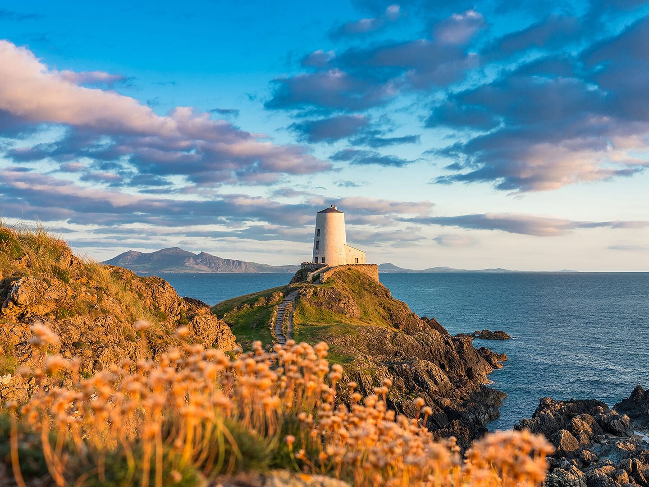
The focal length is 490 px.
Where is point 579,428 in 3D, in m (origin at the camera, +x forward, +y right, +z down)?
(31.20, 17.13, 12.45)

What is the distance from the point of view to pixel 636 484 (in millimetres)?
21764

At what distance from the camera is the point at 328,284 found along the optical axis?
63.8 m

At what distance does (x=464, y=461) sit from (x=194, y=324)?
64.4 feet

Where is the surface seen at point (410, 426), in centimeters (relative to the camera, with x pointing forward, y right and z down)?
(646, 117, 247)

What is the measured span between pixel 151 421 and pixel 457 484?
11.7ft

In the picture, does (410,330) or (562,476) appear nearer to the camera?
(562,476)

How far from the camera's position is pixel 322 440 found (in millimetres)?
8204

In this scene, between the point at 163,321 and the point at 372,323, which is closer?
the point at 163,321

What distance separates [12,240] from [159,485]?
64.1 ft

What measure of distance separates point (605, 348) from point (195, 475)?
76.5 m

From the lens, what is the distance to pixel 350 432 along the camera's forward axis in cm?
586

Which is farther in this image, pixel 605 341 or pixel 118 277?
pixel 605 341

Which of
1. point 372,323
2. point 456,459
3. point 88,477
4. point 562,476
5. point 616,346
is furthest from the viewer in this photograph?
point 616,346

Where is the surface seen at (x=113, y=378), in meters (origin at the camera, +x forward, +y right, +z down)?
(5.44, -2.25, 1.45)

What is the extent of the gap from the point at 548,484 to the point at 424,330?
4393cm

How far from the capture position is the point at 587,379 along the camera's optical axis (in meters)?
49.8

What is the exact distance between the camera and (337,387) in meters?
32.7

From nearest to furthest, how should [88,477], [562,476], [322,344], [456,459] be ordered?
[88,477] < [456,459] < [322,344] < [562,476]

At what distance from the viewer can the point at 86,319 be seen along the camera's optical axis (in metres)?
18.4

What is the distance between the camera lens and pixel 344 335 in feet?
142

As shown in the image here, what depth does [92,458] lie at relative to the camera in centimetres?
451

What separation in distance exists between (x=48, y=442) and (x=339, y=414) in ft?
10.2
